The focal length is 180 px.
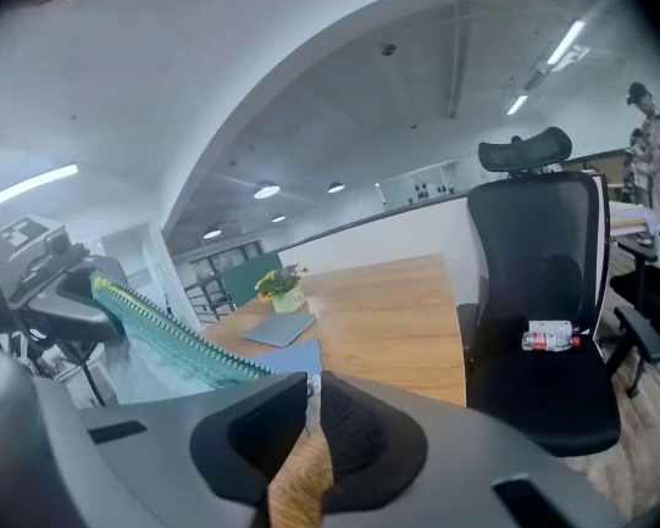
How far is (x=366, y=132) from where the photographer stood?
395.0cm

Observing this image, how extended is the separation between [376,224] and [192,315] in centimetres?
334.6

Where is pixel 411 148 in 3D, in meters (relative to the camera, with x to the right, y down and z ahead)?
(2.360, -3.336, 4.702)

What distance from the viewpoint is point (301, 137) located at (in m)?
3.421

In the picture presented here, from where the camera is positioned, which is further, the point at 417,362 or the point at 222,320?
the point at 222,320

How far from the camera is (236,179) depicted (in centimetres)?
364.9

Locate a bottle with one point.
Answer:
[549, 337]

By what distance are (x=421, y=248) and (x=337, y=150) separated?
436.4 centimetres

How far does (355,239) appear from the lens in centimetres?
96.2

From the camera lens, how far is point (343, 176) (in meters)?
5.238

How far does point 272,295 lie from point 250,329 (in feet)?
0.493

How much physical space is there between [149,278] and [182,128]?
2741 millimetres

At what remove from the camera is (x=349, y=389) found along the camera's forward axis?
76mm

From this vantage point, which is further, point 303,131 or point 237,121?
point 303,131

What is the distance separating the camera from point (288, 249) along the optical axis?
122.3cm

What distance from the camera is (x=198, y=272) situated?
13.442 ft

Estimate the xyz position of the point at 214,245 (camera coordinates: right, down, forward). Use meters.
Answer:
(-3.212, -0.561, 4.577)
